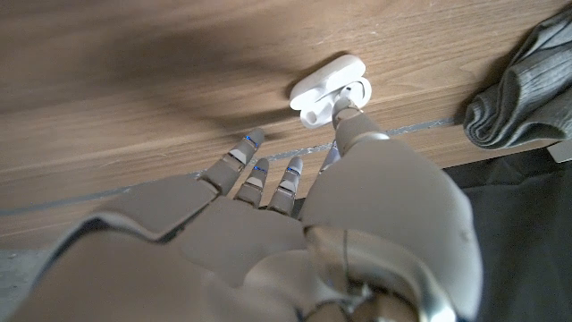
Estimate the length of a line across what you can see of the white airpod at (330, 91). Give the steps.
Actual span ~ 6.0 cm
Edge pixels: (295, 109), (361, 76)
Apparent span = sqrt((361 - 295)**2 + (109 - 76)**2) = 74 px
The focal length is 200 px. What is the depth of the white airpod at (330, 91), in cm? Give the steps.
Depth = focal length * actual span / apparent span = 200 * 6.0 / 74 = 16.2 cm
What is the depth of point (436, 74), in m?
0.189
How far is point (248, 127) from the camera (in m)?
0.212
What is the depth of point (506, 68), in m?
0.198
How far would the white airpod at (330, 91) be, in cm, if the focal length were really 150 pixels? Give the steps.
Depth = focal length * actual span / apparent span = 150 * 6.0 / 74 = 12.2 cm
